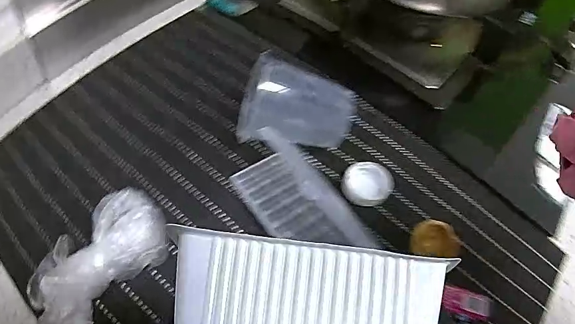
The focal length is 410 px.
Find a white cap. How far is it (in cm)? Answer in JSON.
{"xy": [367, 183], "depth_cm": 29.2}
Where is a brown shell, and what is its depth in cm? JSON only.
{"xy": [434, 238], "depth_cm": 27.7}
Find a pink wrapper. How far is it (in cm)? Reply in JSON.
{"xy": [469, 305], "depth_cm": 24.3}
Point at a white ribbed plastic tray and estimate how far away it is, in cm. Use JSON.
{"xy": [303, 309], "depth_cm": 10.0}
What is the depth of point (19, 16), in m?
0.26
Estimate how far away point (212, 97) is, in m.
0.33
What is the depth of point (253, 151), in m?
0.31
